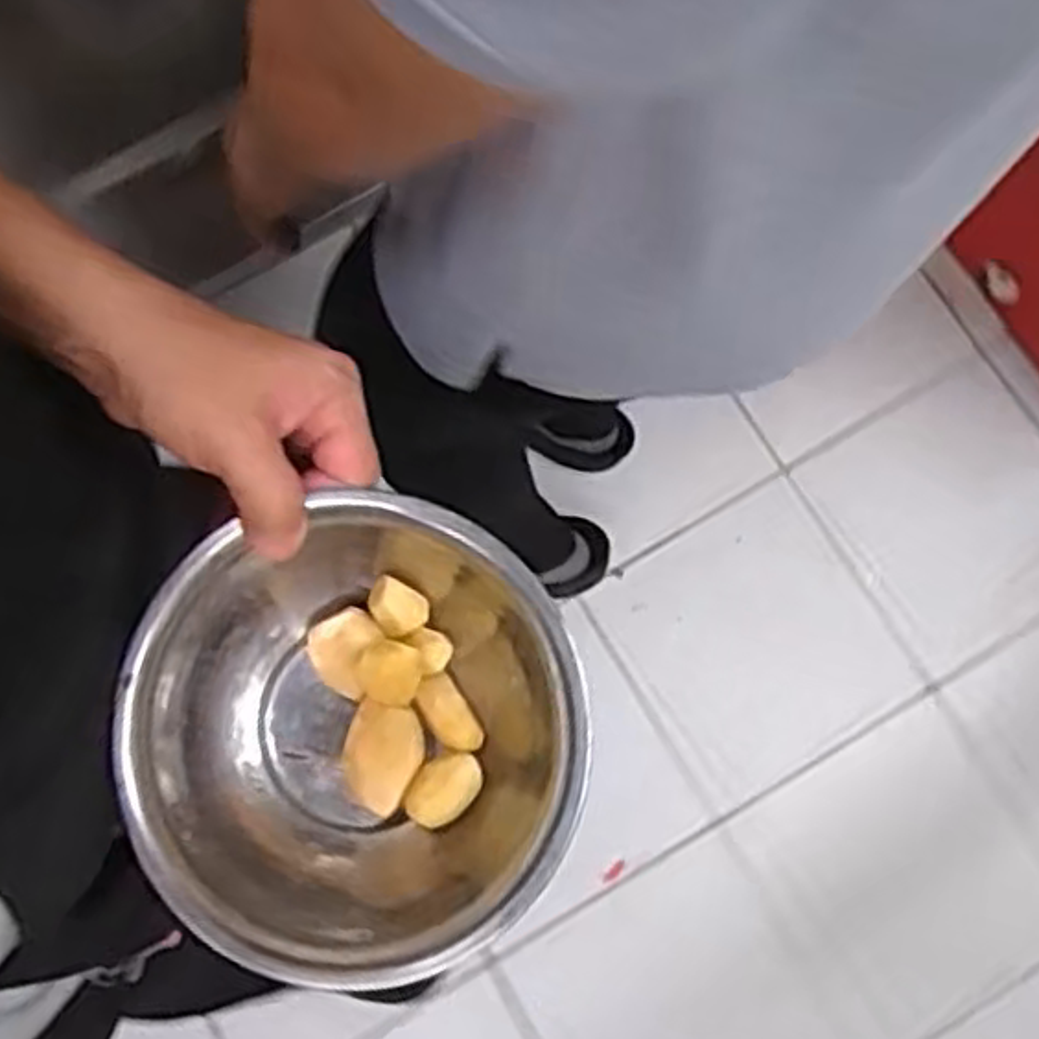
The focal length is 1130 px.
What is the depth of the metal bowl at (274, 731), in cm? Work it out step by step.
Edge pixels: (350, 491), (350, 994)
Physical size ≈ 19.8 cm
Apparent size = 994 - 491 = 503 px
Distance = focal length × physical size / apparent size = 1130 × 19.8 / 503 = 44.5 cm
